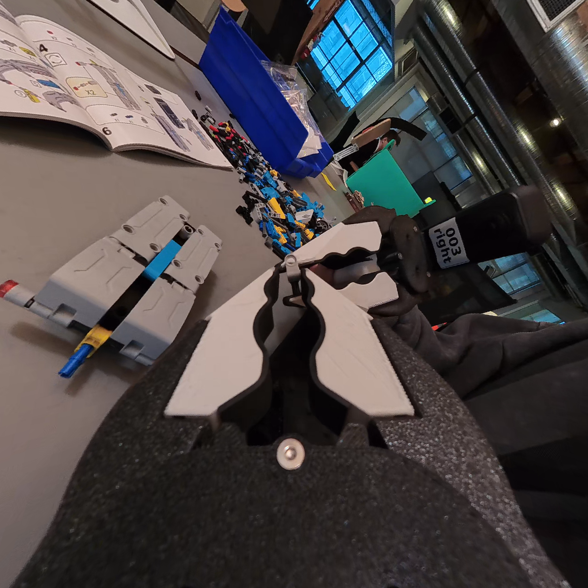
spatial distance the table at 47,197 to point 327,16 (meters): 4.9
depth to point 390,197 (meters): 1.3
estimated depth of point 117,210 (meters): 0.2
closer to viewer point 327,16 vs the table at 47,197: table at 47,197
d_depth(point 522,145, point 416,197) (meters): 2.7
point 39,473 distance from point 416,197 (meters): 1.5
